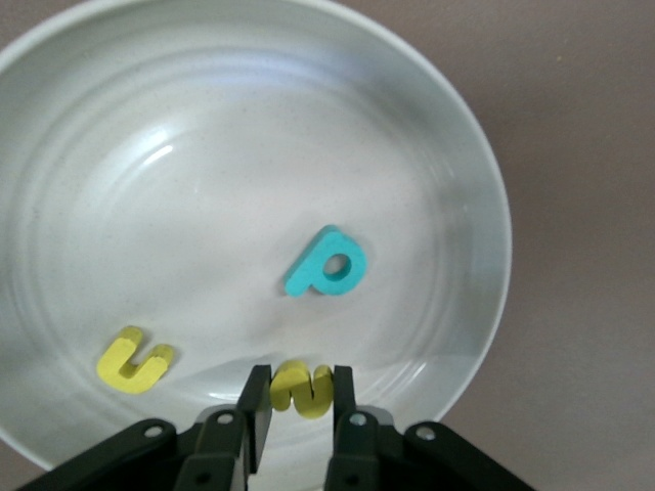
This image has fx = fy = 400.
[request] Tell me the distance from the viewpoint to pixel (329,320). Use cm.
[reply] 17.0
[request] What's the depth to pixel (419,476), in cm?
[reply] 10.3
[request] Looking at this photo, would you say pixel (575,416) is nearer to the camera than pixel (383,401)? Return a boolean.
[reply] False
